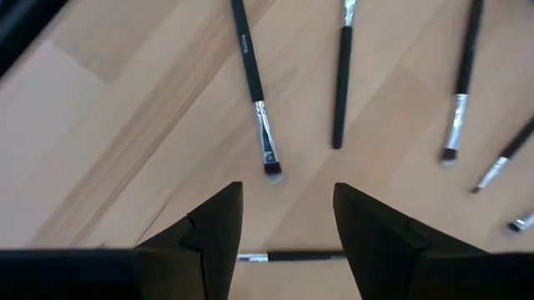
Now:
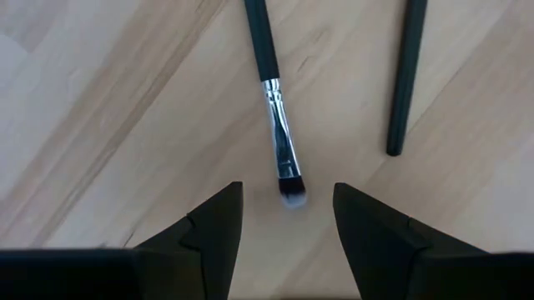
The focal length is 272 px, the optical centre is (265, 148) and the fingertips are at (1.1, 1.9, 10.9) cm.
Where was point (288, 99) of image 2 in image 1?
[269, 114]
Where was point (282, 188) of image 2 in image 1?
[266, 170]
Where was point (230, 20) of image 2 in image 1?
[233, 65]
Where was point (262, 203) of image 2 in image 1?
[252, 182]
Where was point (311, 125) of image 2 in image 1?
[283, 131]
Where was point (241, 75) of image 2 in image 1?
[239, 98]
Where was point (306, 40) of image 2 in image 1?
[279, 78]
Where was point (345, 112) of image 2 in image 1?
[305, 122]
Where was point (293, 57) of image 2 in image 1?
[271, 88]
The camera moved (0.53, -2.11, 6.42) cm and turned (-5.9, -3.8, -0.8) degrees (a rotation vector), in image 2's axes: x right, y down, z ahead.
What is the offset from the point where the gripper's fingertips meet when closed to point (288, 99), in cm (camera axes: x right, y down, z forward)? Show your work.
In image 1: (269, 114)
Lens distortion: small
Without the rotation = (269, 114) rotated by (5.9, 3.8, 0.8) degrees = (288, 85)
Parallax in y = 85 − 99 = -14 px
Pixels from centre = 85 − 148 = -63 px
Depth = (focal length × move down − pixels from centre × move ahead) ÷ parallax = (272 × (-2.11) − (-63) × 6.42) ÷ (-14) = (-573.92 − (-404.46)) ÷ (-14) = -169.46 ÷ (-14) = 12.1 cm
Right of the camera = (x − centre x) × depth ÷ focal length = (288 − 265) × 12.1 ÷ 272 = 1.0 cm
Down from the camera = (y − centre y) × depth ÷ focal length = (99 − 148) × 12.1 ÷ 272 = -2.2 cm
Offset = (right, down, depth) − fingertips = (1.0, -2.2, 12.1) − (1.1, 1.9, 10.9) = (-0.1, -4.1, 1.2) cm
Between the fingers? no
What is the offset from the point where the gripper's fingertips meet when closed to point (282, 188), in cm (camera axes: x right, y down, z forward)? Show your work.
In image 1: (266, 170)
Lens distortion: small
Without the rotation = (266, 170) rotated by (5.9, 3.8, 0.8) degrees = (284, 142)
Parallax in y = 142 − 188 = -46 px
Pixels from centre = 142 − 148 = -6 px
Depth = (focal length × move down − pixels from centre × move ahead) ÷ parallax = (272 × (-2.11) − (-6) × 6.42) ÷ (-46) = (-573.92 − (-38.52)) ÷ (-46) = -535.4 ÷ (-46) = 11.6 cm
Right of the camera = (x − centre x) × depth ÷ focal length = (282 − 265) × 11.6 ÷ 272 = 0.7 cm
Down from the camera = (y − centre y) × depth ÷ focal length = (188 − 148) × 11.6 ÷ 272 = 1.7 cm
Offset = (right, down, depth) − fingertips = (0.7, 1.7, 11.6) − (1.1, 1.9, 10.9) = (-0.4, -0.2, 0.7) cm
Between the fingers? maybe
